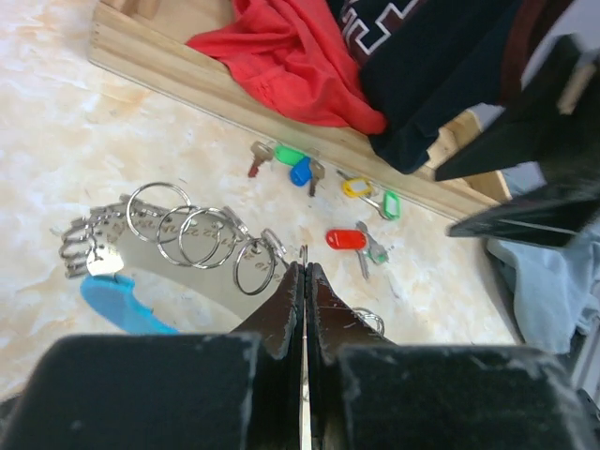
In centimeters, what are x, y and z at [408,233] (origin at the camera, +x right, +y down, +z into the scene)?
(12.9, 1.0, 45.7)

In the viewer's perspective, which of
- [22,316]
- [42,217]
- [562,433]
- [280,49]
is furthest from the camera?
[280,49]

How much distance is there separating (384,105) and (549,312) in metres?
0.33

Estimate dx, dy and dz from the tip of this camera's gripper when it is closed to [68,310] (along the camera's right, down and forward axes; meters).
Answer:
(-0.147, 0.034, 0.075)

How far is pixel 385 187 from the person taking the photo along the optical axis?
1.538 feet

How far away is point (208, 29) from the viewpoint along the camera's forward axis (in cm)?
43.2

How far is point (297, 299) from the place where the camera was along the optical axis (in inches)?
4.10

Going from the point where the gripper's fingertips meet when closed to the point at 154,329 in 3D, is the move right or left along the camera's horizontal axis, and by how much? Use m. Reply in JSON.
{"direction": "left", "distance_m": 0.098}

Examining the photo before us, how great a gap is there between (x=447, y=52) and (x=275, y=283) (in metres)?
0.24

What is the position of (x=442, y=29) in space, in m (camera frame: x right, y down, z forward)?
(0.115, -0.164, 0.304)

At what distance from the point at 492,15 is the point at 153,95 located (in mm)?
295

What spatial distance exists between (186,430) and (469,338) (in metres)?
0.45

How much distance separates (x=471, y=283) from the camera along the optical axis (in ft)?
1.57

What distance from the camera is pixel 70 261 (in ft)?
0.78

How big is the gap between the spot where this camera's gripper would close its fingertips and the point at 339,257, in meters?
0.23

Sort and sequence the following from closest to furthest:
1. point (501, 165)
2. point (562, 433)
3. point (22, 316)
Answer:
1. point (562, 433)
2. point (22, 316)
3. point (501, 165)

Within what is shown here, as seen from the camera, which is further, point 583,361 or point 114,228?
point 583,361

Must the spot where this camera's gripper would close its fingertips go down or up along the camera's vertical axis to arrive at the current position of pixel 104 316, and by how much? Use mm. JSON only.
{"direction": "down", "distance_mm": 39}

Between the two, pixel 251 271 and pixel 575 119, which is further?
pixel 251 271

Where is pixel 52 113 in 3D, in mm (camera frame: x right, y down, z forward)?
(-196, -87, 281)

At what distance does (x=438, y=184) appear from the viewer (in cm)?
46.7

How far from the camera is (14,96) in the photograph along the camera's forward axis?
272 mm

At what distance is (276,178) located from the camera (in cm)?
37.8

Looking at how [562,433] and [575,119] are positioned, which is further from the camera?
[575,119]

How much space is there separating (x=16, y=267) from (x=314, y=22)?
0.36m

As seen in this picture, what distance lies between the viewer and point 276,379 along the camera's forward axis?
0.04 meters

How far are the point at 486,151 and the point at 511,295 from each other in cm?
32.9
